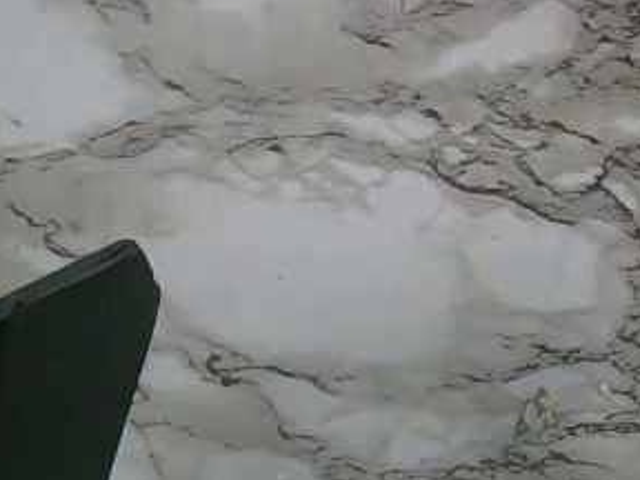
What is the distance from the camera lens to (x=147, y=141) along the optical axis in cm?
23.1

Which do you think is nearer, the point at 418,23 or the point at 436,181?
the point at 436,181

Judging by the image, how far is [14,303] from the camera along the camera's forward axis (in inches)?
4.62

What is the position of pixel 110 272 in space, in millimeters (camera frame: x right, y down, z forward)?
(-30, 4, 135)

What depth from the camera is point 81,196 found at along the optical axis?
0.747ft

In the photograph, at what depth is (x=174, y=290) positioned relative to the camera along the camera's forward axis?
0.212 metres

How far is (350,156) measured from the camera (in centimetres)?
21.8

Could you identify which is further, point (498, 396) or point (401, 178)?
point (401, 178)

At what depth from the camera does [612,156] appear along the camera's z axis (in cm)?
20.5

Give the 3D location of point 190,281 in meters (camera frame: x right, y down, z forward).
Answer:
(-0.030, 0.009, 0.213)

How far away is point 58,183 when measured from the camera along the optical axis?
0.230 meters

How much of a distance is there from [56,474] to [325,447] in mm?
81

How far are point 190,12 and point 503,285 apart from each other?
0.388ft

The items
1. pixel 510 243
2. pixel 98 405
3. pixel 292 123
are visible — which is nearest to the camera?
pixel 98 405

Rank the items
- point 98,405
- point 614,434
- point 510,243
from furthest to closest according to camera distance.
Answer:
point 510,243, point 614,434, point 98,405

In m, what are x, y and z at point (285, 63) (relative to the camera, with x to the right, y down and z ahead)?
(-0.009, -0.047, 0.234)

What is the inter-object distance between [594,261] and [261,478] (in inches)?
3.42

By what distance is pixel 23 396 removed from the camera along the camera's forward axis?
0.361 ft

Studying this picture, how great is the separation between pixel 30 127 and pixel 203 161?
50mm

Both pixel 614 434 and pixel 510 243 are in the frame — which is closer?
pixel 614 434

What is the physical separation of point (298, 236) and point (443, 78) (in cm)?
5.6

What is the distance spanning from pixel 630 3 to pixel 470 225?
3.09 inches

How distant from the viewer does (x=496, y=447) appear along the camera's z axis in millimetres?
184
